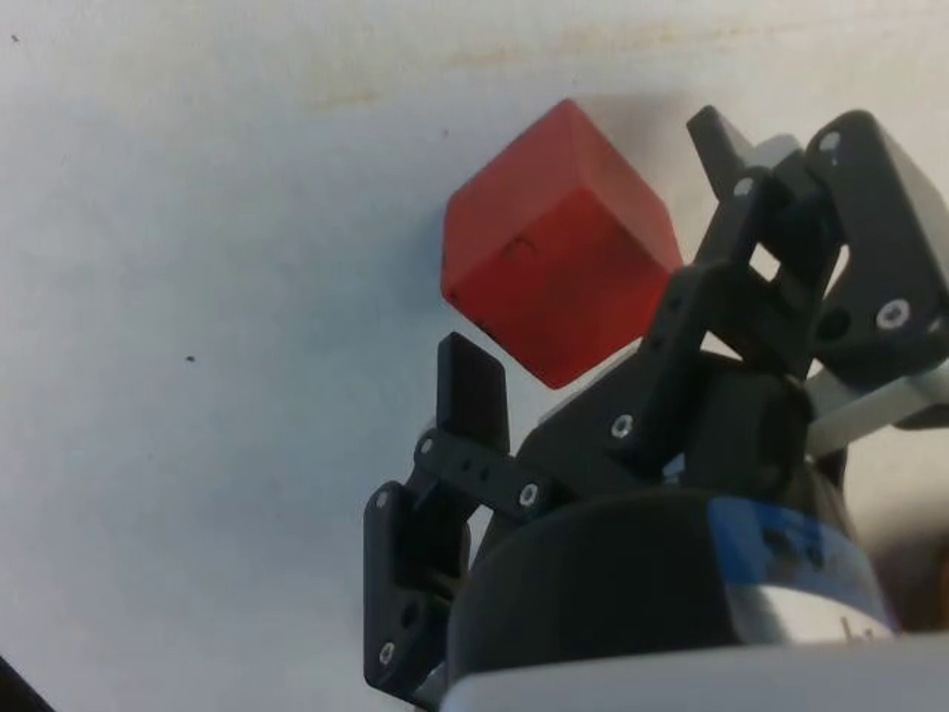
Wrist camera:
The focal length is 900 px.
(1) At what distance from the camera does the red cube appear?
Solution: approx. 22cm
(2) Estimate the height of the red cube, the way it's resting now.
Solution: approx. 5cm
